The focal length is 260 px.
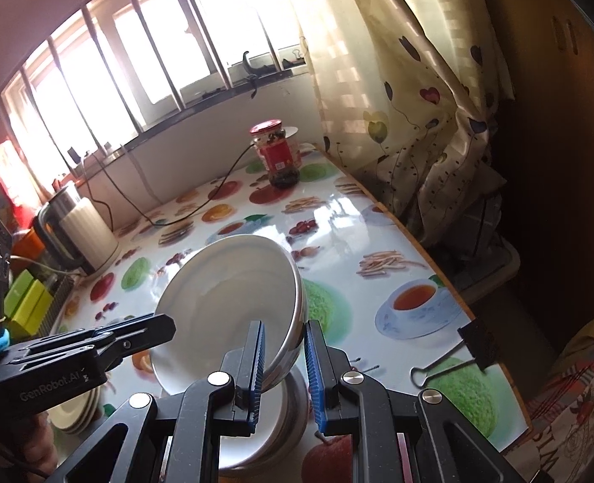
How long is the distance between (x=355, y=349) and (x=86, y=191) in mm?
848

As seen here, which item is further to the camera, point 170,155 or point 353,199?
point 170,155

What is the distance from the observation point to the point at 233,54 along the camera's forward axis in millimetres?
590

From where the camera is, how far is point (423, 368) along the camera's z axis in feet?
0.639

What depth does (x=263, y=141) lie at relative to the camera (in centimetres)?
46.6

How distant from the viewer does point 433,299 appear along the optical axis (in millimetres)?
246

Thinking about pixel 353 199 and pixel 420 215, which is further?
pixel 420 215

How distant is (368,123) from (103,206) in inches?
31.04

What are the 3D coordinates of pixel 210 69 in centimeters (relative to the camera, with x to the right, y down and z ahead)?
(-24.4, -51.5, 61.4)

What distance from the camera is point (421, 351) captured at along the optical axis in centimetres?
20.9

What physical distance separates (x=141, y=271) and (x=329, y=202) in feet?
1.281

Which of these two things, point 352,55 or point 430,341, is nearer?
point 430,341

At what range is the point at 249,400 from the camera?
68mm

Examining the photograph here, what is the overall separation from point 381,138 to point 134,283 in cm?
59.2

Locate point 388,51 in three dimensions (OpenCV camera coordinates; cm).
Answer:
(21.5, -43.7, 44.7)

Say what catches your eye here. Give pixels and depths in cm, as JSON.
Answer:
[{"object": "binder clip", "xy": [454, 358], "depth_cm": 19.1}, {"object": "white kettle", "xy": [84, 231], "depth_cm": 46.3}]

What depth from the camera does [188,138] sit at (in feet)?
2.065

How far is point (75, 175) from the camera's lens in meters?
0.574
